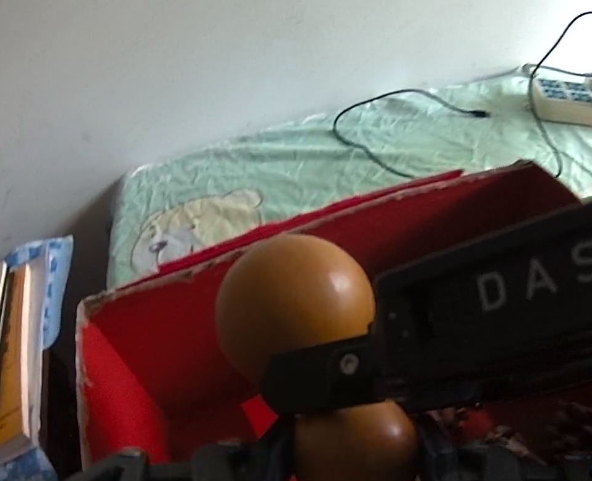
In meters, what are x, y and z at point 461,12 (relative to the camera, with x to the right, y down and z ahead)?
(0.224, -0.345, 0.590)

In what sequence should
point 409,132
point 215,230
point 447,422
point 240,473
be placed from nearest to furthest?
1. point 240,473
2. point 447,422
3. point 215,230
4. point 409,132

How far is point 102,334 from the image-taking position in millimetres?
243

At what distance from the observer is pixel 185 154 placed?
61.7 cm

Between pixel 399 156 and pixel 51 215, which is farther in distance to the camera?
pixel 51 215

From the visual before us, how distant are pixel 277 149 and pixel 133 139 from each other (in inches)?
7.81

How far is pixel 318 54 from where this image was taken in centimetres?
59.0

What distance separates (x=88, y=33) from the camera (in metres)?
0.485

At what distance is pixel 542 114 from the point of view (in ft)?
1.807

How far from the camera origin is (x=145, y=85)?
55.2 centimetres

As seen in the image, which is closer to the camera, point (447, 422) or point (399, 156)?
point (447, 422)

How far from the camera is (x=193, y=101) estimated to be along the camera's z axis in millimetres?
584

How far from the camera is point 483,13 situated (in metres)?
0.595

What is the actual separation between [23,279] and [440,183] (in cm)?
46.3

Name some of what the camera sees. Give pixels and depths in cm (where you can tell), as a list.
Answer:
- bed (417, 149): 52.9 cm
- green sheet (292, 161): 54.8 cm
- black cable (378, 97)
- power strip (578, 102): 52.6 cm
- red box (119, 370): 24.9 cm

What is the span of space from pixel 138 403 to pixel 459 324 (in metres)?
0.246

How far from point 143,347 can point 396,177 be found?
33.1cm

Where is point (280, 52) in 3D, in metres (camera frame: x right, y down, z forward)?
(-0.027, -0.249, 0.575)
